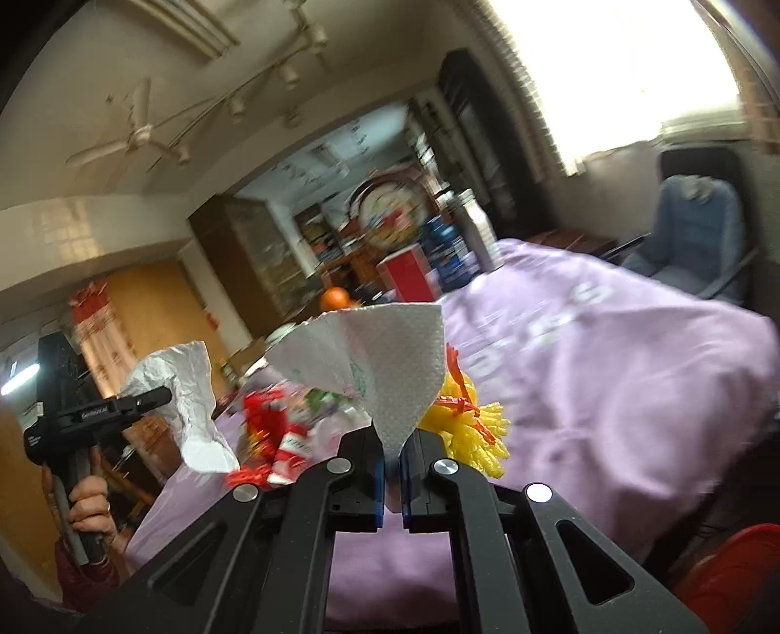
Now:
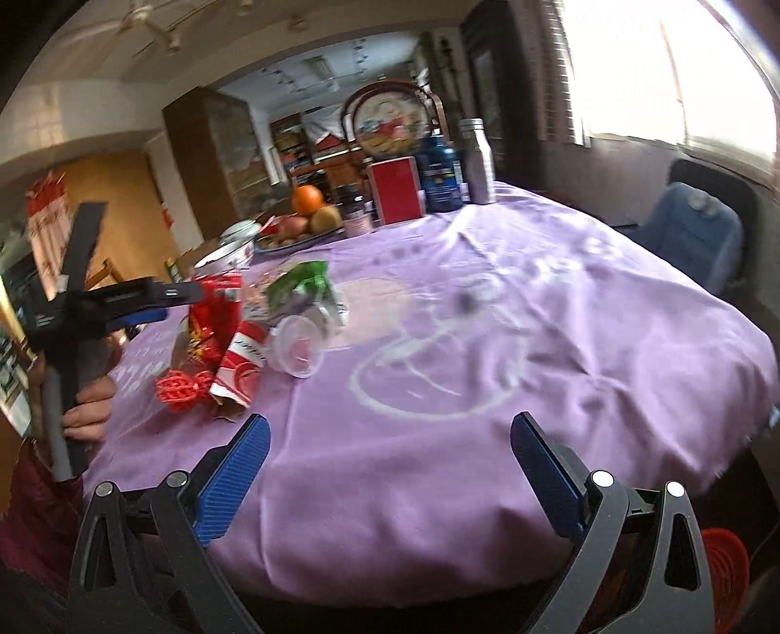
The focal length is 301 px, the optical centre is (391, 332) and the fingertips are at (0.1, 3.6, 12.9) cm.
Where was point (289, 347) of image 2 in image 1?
[328, 441]
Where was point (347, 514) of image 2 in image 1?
[362, 556]
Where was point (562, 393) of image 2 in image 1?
[528, 451]
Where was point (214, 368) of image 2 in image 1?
[271, 462]
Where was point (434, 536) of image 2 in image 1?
[422, 568]
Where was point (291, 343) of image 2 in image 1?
[329, 438]
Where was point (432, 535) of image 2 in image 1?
[421, 567]
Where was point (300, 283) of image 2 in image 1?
[327, 393]
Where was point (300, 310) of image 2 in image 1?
[331, 413]
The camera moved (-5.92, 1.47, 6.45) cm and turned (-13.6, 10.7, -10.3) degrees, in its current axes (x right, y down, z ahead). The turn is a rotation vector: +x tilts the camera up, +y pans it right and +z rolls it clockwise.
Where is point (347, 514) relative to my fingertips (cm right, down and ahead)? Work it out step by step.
Match in image 1: (362, 556)
Lens distortion: too large to triangulate
Estimated depth ~ 14.4 cm
Right of the camera ~ -2.5 cm
Down from the camera ~ 10.2 cm
From the fingertips = (right, down, depth) - fingertips = (-2.5, 10.2, 14.4) - (0.1, 3.6, 12.9) = (-2.6, 6.6, 1.5) cm
If I closed now, would that point be between the fingertips? no
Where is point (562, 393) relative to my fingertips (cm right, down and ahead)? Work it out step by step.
Match in image 1: (528, 451)
Lens distortion: large, but it mostly cancels out here
Corrected for the turn = (528, 451) rotated by (13.6, -10.7, 10.3) degrees = (444, 385)
Parallax in x = 444 - 562 = -118 px
Pixels from centre = 444 - 391 = 53 px
Depth = (focal length * move right - pixels from centre * move ahead) / parallax = (301 * (-5.92) - 53 * 6.45) / (-118) = (-1781.92 - 341.85) / (-118) = -2123.77 / (-118) = 18.0 cm
Right of the camera ~ 11.7 cm
Down from the camera ~ 4.2 cm
From the fingertips = (right, down, depth) - fingertips = (11.7, 4.2, 18.0) - (0.1, 3.6, 12.9) = (11.6, 0.6, 5.1) cm
If I closed now, would that point be between the fingertips? no
